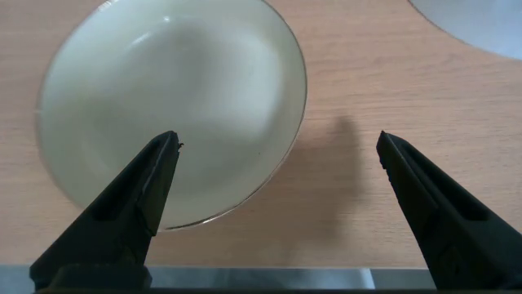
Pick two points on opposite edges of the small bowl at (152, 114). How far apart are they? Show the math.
Real size ≈ 15.2 cm
Endpoints: (38, 114), (303, 114)
Apparent size = 303 - 38 = 265 px
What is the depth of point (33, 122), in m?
0.184
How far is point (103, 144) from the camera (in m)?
0.165
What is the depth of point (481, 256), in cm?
6.5
